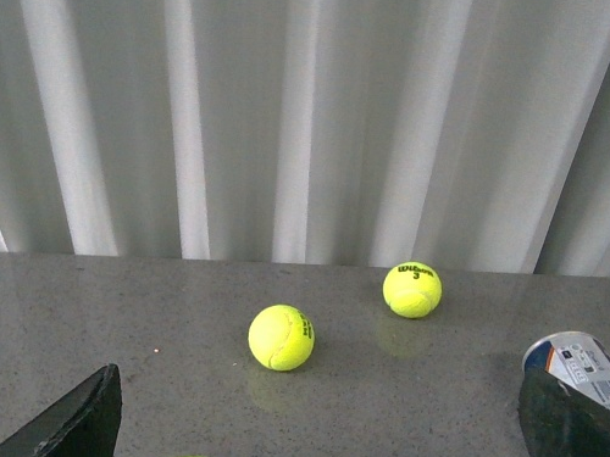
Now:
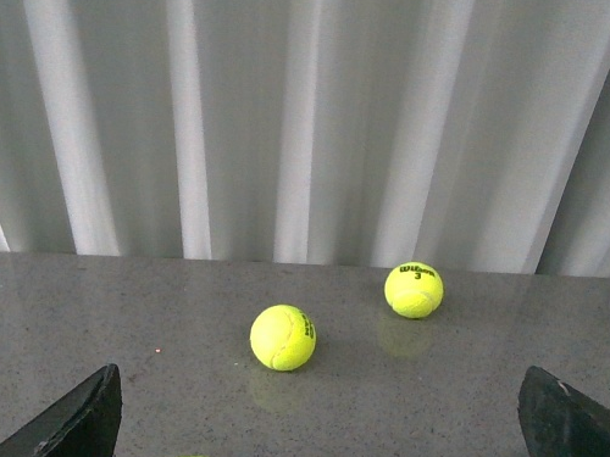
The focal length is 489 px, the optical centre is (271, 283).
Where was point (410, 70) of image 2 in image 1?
[408, 69]
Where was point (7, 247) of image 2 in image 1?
[6, 248]
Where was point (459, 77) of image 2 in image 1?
[457, 76]
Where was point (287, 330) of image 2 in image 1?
[285, 330]
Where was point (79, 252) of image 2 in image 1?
[78, 253]
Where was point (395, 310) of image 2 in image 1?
[394, 309]
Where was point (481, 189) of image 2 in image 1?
[479, 189]
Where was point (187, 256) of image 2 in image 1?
[185, 256]
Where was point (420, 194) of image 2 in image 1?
[418, 194]
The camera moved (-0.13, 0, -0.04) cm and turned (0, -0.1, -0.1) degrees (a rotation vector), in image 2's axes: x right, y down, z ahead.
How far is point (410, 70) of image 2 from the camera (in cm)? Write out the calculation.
Match in image 1: (408, 69)
Lens distortion: small
Corrected for the turn = (408, 69) rotated by (0, 0.1, 0.1) degrees = (409, 69)
Disparity in x = 409 − 410 = -1 px, too small to triangulate
Depth by eye ≈ 58.1 cm
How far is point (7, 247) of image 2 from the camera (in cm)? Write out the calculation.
Match in image 1: (6, 248)
Lens distortion: small
Corrected for the turn = (6, 248) rotated by (0, 0.1, 0.1) degrees = (7, 248)
Disparity in y = 248 − 247 = 1 px, too small to triangulate
Depth by eye ≈ 69.4 cm
